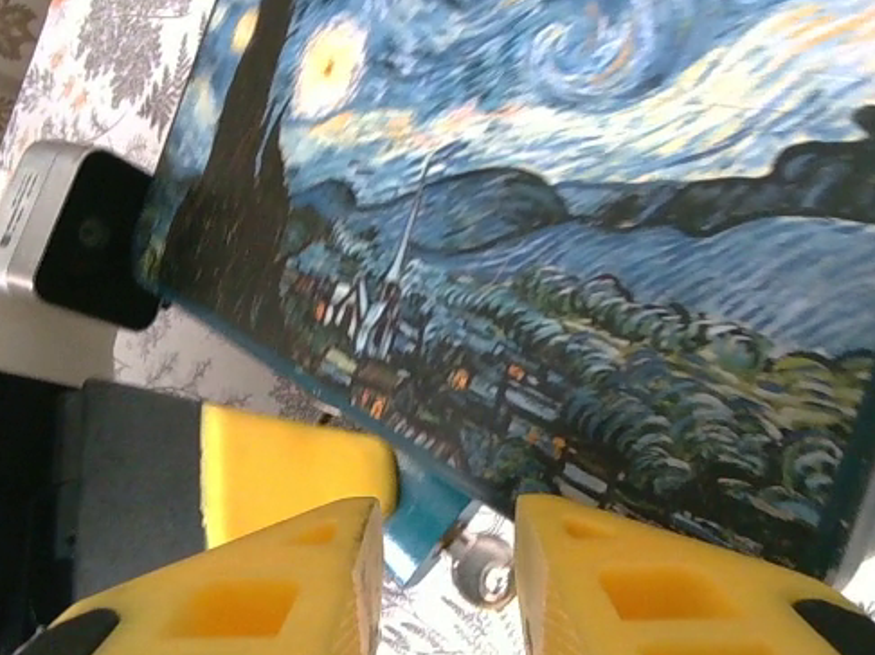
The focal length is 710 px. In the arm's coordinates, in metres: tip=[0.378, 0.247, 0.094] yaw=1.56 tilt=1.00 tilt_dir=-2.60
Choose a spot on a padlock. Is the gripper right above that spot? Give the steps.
Padlock: at (432, 526)
Spot straight below the gripper: (483, 527)
Gap right in the picture ≈ -0.031 m
Gap up in the picture ≈ 0.001 m
Picture right, in the arm's axes = (cos(yaw), sin(yaw)) = (cos(1.56), sin(1.56)) = (0.011, 1.000)
Picture up, in the arm's axes = (-sin(yaw), cos(yaw)) = (-1.000, 0.011)
Move = gap right × picture right + gap up × picture up = -0.031 × (0.011, 1.000) + 0.001 × (-1.000, 0.011) = (-0.001, -0.031) m
Target = tip + move = (0.378, 0.247) + (-0.001, -0.031) = (0.377, 0.216) m
Length of the move = √((-0.001)² + (-0.031)²) = 0.031 m
Lined up (within 0.02 m)? 0.031 ≥ 0.02, so no
